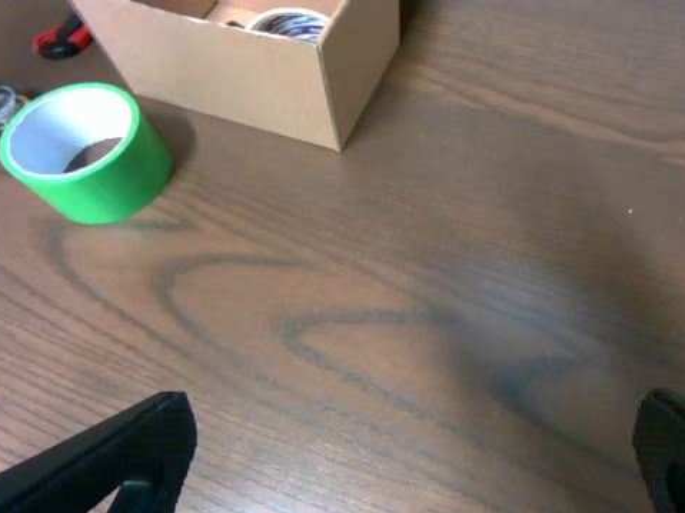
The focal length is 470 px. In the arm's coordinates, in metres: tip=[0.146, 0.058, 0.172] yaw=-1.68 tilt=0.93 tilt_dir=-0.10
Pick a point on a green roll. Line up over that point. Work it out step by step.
Green roll: at (83, 115)
Going straight down, the gripper lands at: (414, 479)
Error right in the image ≈ -0.246 m
Error up in the image ≈ 0.239 m
Image right, in the arm's axes = (cos(yaw), sin(yaw)) = (cos(-1.68), sin(-1.68)) = (-0.109, -0.994)
Image up, in the arm's axes = (-sin(yaw), cos(yaw)) = (0.994, -0.109)
Move = error right × image right + error up × image up = -0.246 × (-0.109, -0.994) + 0.239 × (0.994, -0.109) = (0.264, 0.218) m
Goal = tip + move = (0.146, 0.058) + (0.264, 0.218) = (0.410, 0.276) m
Distance to move = √(0.264² + 0.218²) = 0.342 m
Lined up before the move (within 0.02 m)? 0.342 ≥ 0.02, so no
